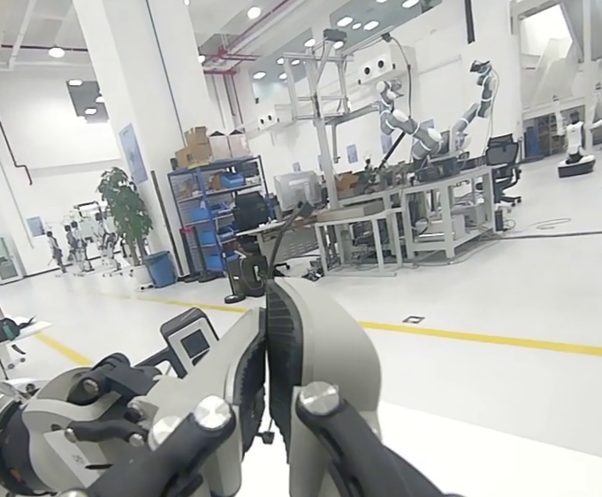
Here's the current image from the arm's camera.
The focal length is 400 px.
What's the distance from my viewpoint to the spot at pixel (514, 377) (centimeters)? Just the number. 193.1
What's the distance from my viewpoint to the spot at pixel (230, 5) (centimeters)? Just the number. 680.4
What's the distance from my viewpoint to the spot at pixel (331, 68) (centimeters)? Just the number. 508.0
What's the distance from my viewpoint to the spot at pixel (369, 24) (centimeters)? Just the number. 716.8
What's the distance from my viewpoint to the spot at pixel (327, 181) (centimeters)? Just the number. 472.5
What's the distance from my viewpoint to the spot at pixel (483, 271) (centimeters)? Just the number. 354.8
